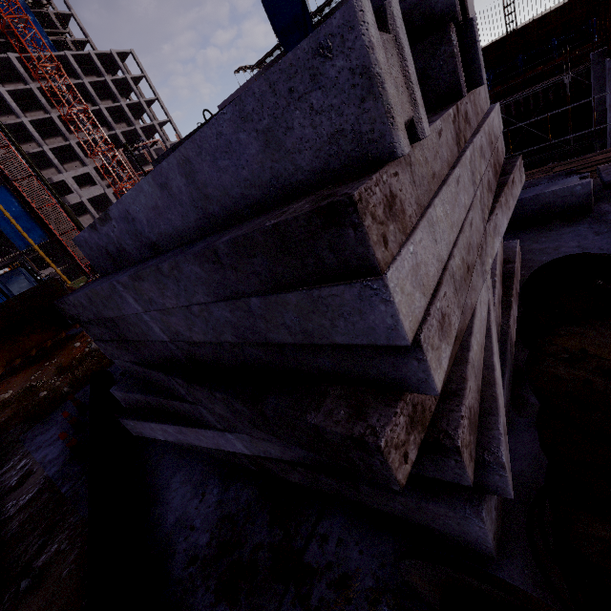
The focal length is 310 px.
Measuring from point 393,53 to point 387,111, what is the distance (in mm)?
292

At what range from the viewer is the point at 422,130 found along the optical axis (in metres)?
1.34

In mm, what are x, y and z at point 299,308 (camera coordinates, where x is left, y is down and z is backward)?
(28, 15, -1370)

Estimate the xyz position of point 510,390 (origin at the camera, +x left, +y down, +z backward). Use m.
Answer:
(-1.84, 0.77, -2.75)

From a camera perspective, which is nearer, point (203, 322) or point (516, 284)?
point (203, 322)

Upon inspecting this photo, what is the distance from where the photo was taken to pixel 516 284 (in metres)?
3.77

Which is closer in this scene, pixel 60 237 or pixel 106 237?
pixel 106 237

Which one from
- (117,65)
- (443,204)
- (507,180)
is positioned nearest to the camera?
(443,204)

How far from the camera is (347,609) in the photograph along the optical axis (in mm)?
2012

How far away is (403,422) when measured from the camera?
53.0 inches

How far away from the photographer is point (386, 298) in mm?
1088

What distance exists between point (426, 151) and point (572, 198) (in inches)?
185

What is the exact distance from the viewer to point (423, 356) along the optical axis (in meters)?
1.20

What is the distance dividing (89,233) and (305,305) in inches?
123

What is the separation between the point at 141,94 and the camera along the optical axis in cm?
6106

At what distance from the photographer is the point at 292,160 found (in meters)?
1.43

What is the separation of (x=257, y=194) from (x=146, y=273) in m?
0.89

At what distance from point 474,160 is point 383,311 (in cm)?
187

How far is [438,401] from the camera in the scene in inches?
64.1

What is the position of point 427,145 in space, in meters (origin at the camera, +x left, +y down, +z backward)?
(-0.64, -0.84, -1.60)

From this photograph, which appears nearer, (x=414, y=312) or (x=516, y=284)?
(x=414, y=312)

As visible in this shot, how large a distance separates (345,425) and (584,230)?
5.10 m

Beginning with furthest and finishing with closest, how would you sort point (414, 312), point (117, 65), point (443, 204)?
point (117, 65) → point (443, 204) → point (414, 312)
